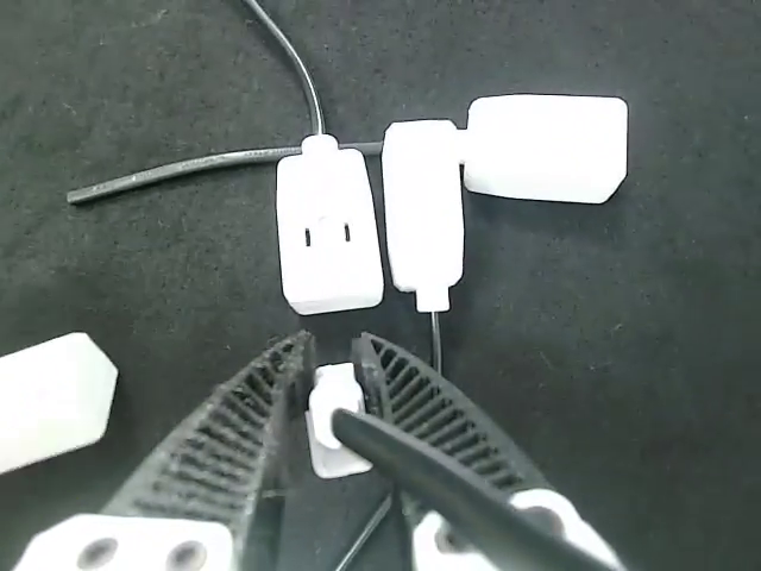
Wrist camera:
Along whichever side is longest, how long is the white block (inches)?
2.2

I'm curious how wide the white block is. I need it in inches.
0.9

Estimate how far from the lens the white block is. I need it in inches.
6.1

